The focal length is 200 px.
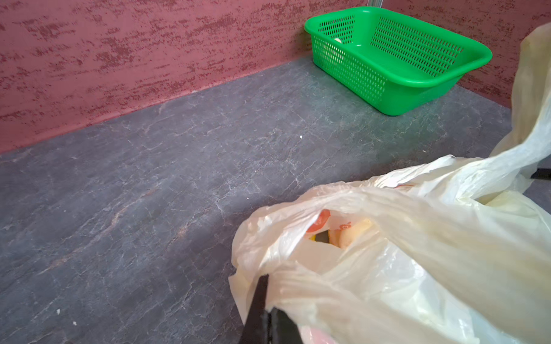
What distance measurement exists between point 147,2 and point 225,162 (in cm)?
33.9

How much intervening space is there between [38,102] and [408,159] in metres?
0.742

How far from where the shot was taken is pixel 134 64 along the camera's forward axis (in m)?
0.449

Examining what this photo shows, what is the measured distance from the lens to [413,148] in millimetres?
404

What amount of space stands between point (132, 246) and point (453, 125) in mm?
631

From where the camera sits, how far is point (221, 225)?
12.19 inches

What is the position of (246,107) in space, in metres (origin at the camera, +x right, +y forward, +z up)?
(-0.070, 0.491, 0.146)

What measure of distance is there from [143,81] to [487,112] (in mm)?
792

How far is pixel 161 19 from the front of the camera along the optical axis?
1.390 feet

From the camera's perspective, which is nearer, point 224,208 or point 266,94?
point 224,208

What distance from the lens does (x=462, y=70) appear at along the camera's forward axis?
1.271ft

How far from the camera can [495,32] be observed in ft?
1.618

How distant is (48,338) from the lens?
0.750 feet

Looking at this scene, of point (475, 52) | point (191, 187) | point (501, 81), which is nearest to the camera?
point (191, 187)

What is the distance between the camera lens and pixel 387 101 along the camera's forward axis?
43.3 centimetres

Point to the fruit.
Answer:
(356,233)

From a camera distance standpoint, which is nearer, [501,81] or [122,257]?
[122,257]

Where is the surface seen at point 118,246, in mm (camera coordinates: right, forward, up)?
(-226, 290, -101)
